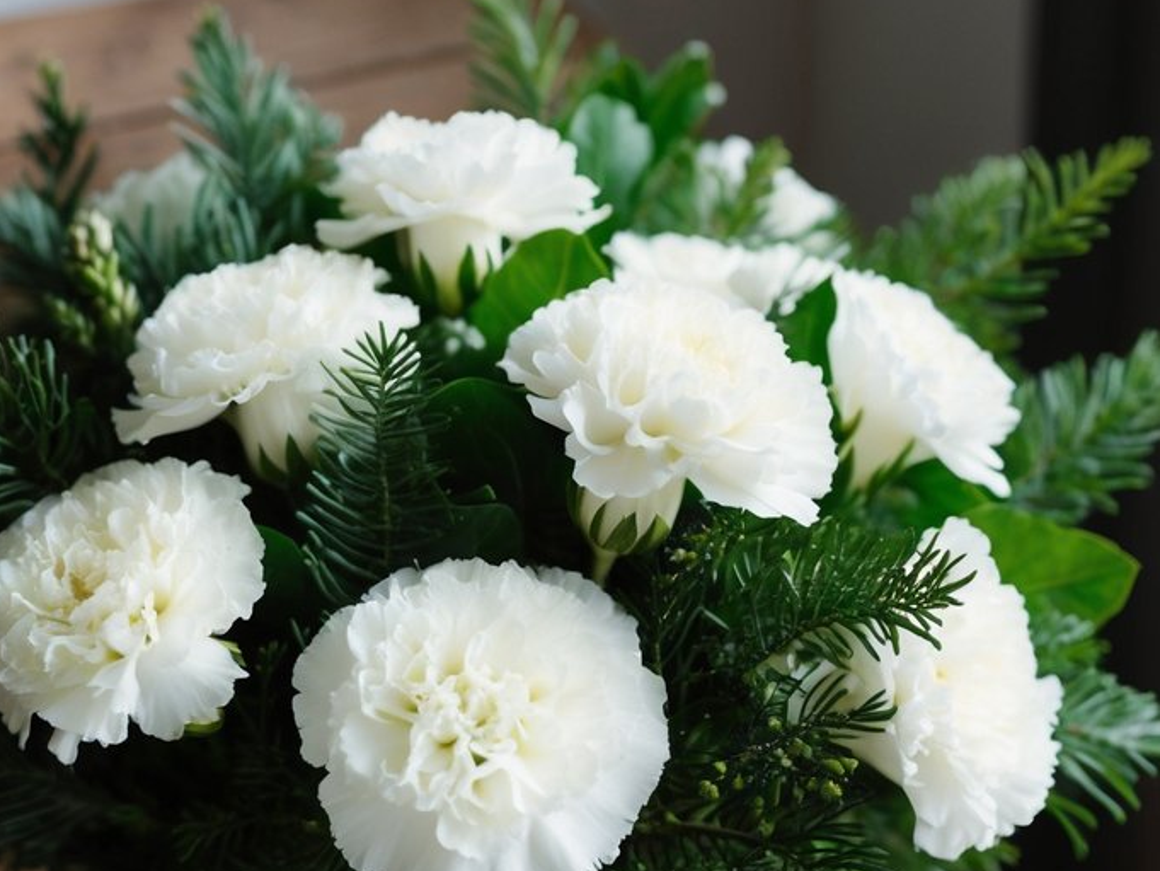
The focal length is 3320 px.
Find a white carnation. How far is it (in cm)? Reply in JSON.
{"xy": [479, 730], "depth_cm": 62.1}
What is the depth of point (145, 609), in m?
0.639
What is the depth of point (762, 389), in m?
0.639
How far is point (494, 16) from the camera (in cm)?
79.9
